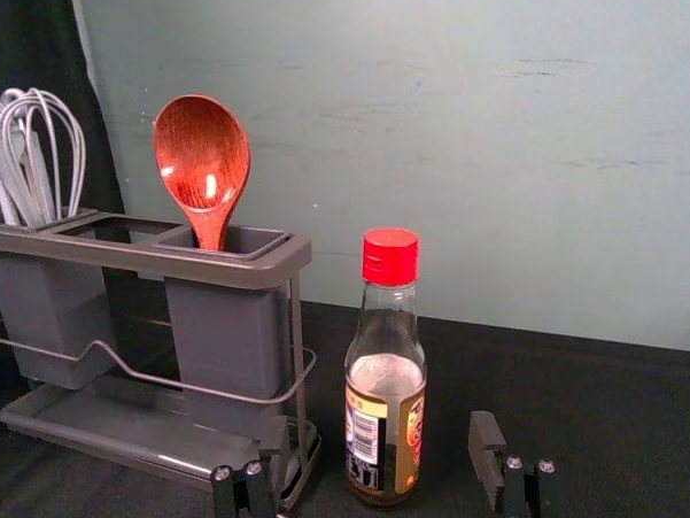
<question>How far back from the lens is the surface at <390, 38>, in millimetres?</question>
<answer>The camera is 702 millimetres from the surface at <390, 38>.</answer>
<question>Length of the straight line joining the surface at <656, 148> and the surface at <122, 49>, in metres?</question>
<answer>About 0.915 metres, straight-line.</answer>
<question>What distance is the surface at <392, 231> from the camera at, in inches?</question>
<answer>Close to 9.5 inches.</answer>
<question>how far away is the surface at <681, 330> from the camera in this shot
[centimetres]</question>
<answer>72.7 centimetres from the camera.</answer>
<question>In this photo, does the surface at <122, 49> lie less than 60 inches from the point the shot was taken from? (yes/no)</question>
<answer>Yes</answer>
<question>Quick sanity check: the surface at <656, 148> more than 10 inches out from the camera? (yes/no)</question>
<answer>Yes</answer>
